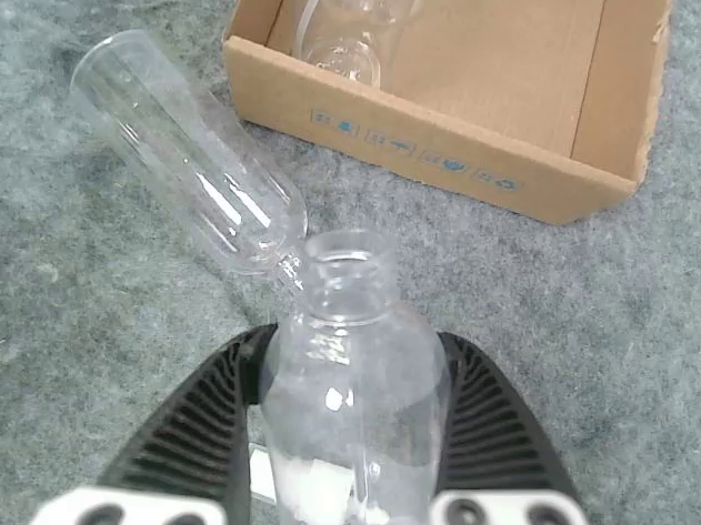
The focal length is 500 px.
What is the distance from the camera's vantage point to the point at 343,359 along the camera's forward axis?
0.377ft

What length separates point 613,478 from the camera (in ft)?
0.684

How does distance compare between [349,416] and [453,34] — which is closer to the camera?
[349,416]

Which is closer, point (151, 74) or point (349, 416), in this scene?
point (349, 416)

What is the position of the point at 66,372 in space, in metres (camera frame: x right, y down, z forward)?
(-0.105, 0.041, 0.188)

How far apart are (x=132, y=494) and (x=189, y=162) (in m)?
0.158

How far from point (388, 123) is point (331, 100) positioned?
0.021 m

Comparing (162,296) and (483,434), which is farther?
(162,296)

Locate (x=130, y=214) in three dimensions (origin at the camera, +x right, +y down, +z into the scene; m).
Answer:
(-0.087, -0.019, 0.202)

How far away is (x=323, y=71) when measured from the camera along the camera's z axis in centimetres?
16.5

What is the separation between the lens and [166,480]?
0.262 feet

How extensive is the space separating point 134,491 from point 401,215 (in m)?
0.161

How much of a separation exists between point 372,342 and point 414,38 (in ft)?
0.555

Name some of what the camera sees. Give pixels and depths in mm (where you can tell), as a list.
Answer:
- clear bottle (353, 375)
- cardboard box (440, 163): 196 mm

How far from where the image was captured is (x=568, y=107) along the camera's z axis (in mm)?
235

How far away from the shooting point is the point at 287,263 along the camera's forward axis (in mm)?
207

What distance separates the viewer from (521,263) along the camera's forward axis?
0.725 feet

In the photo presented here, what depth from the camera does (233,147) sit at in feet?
0.699
